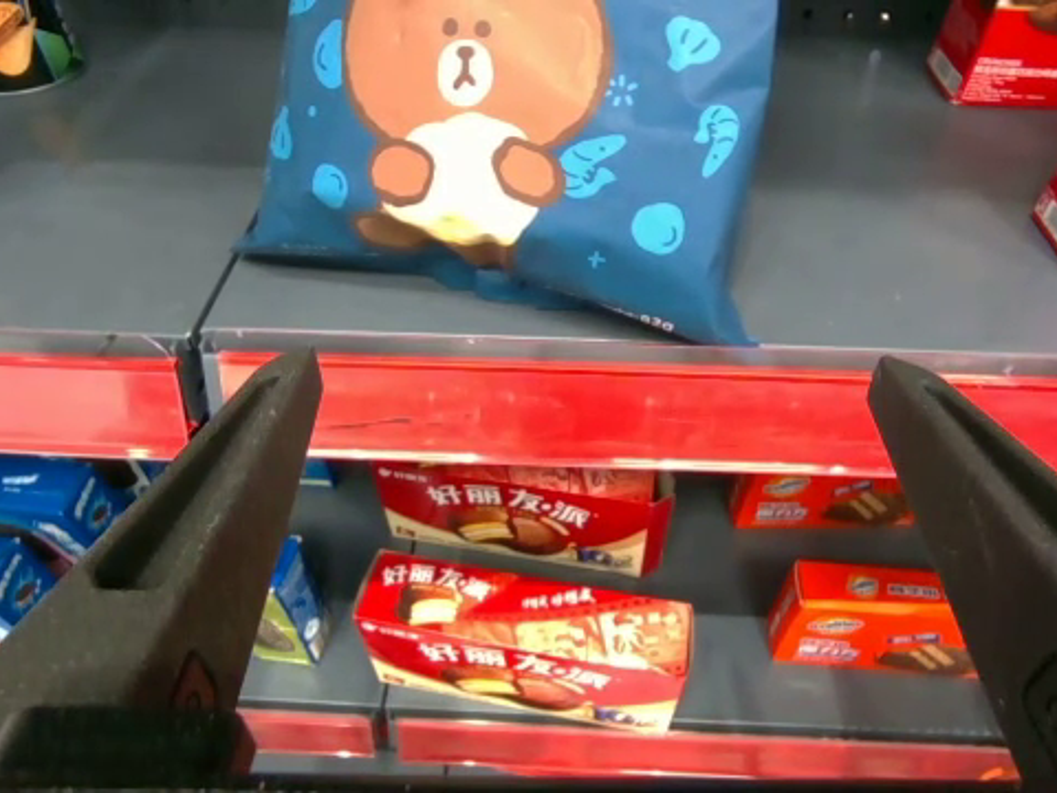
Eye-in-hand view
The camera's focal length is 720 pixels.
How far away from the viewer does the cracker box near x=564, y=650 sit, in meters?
About 0.479 m.

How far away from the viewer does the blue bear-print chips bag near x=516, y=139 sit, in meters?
About 0.209 m.

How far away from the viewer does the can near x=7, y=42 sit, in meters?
About 0.365 m.

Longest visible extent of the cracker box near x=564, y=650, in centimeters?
About 22.7 cm.

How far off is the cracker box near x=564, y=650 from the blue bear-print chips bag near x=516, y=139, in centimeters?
About 36.4 cm.

